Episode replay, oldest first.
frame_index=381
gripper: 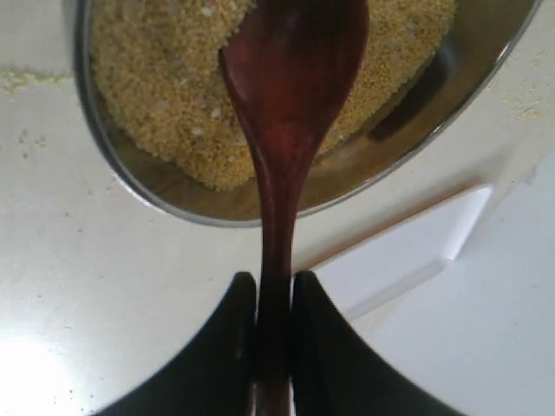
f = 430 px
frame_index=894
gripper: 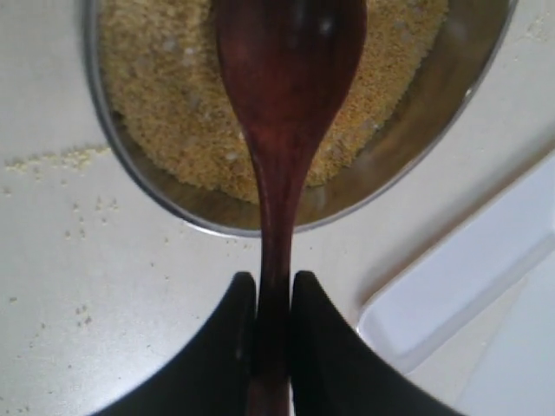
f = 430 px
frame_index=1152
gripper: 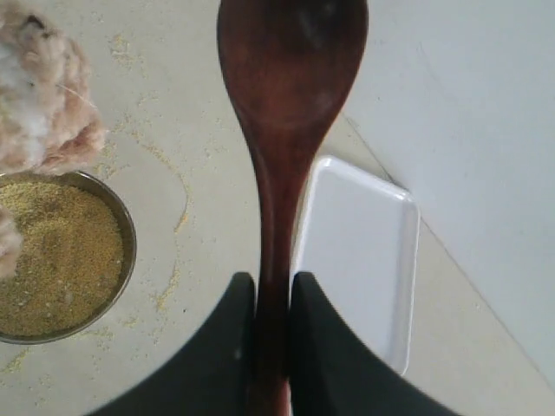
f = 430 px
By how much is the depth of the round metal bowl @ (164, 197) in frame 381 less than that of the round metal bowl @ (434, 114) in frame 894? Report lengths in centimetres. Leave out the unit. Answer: 4.6
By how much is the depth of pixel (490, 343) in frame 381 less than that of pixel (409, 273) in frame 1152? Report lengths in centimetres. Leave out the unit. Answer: 9.2
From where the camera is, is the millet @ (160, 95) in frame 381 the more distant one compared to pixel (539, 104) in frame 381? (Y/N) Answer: N
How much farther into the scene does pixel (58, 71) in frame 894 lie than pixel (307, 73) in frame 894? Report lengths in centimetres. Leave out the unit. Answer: 4.7
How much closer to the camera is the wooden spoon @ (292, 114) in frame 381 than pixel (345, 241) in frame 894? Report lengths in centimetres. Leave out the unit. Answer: 18.7
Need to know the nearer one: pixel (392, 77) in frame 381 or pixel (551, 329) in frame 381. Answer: pixel (392, 77) in frame 381
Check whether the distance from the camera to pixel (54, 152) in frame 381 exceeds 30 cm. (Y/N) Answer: N
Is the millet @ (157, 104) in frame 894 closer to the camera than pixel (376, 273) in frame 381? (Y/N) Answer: Y
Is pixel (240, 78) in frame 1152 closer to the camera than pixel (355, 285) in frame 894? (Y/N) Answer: Y
